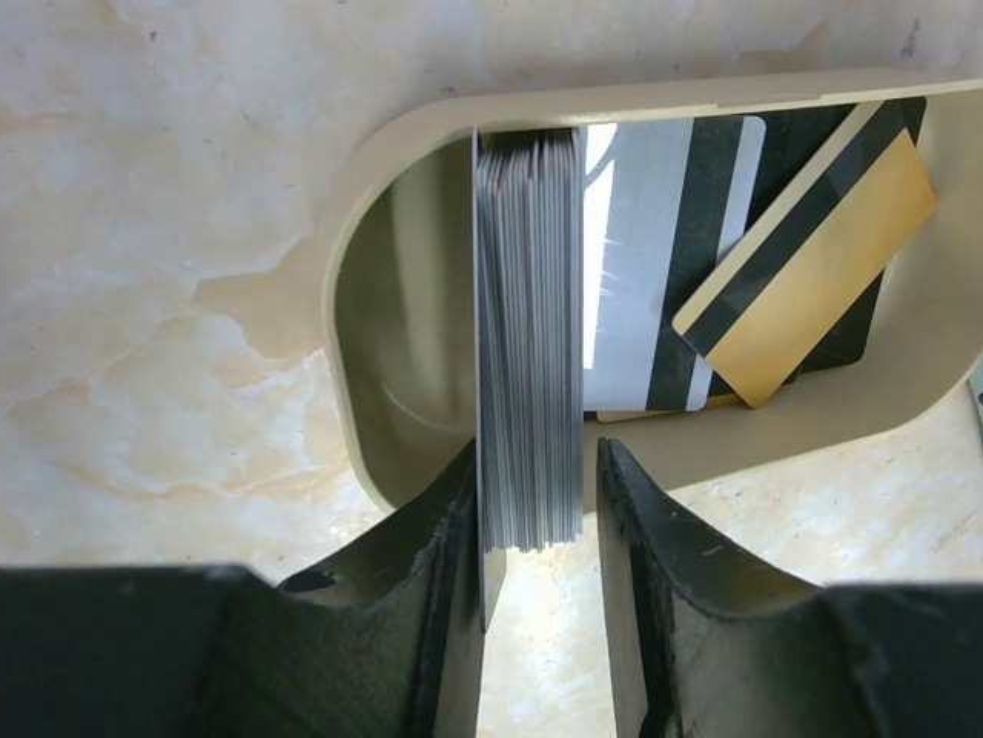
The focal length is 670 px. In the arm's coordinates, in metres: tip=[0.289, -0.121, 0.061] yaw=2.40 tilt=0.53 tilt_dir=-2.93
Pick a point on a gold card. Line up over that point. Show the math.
Gold card: at (805, 283)
Where the gripper would land: (545, 455)
Gap right in the picture ≈ 0.091 m
Gap up in the picture ≈ 0.020 m
Picture right, in the arm's axes = (cos(yaw), sin(yaw)) = (cos(2.40), sin(2.40)) = (-0.737, 0.675)
Picture up, in the arm's axes = (-sin(yaw), cos(yaw)) = (-0.675, -0.737)
Move = gap right × picture right + gap up × picture up = 0.091 × (-0.737, 0.675) + 0.020 × (-0.675, -0.737) = (-0.081, 0.047) m
New position = tip + move = (0.289, -0.121) + (-0.081, 0.047) = (0.208, -0.074) m
Distance to move = √((-0.081)² + 0.047²) = 0.094 m
Lined up to begin with (within 0.02 m)? 0.094 ≥ 0.02, so no
